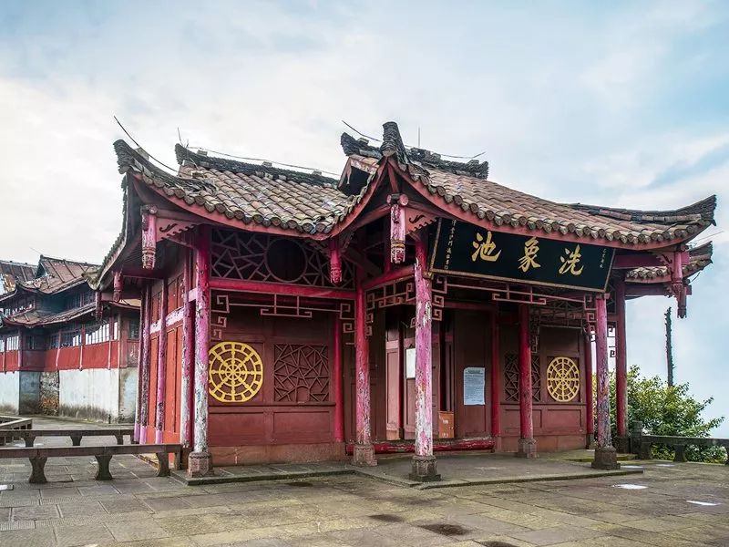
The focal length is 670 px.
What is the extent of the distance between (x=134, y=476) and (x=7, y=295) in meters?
31.7

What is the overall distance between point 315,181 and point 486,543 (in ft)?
29.3

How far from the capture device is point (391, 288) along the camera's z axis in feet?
38.0

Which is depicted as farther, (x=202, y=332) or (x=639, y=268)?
(x=639, y=268)

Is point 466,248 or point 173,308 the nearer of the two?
point 466,248

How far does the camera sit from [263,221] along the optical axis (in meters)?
9.51

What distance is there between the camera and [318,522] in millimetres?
6852

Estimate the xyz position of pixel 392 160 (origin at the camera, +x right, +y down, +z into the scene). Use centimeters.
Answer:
(35, -142, 849)

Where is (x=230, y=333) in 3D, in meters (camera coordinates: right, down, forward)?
(-2.16, 0.96, 10.80)

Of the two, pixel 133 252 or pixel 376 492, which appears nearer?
pixel 376 492

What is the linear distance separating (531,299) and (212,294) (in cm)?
515

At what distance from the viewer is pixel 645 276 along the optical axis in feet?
42.8

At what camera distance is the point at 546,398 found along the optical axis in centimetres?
1362

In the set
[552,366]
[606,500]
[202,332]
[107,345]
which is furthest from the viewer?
[107,345]

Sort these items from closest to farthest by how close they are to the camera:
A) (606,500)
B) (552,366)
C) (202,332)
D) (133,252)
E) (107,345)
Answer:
(606,500), (202,332), (133,252), (552,366), (107,345)

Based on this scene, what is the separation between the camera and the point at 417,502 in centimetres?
798

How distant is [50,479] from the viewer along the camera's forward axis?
376 inches

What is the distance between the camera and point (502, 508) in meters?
7.69

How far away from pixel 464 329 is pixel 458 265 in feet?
11.9

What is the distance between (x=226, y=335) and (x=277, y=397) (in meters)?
1.34

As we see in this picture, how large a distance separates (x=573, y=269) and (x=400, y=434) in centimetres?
504

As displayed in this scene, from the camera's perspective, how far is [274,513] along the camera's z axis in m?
7.28

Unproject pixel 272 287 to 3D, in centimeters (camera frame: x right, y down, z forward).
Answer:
(-144, 22, 1048)
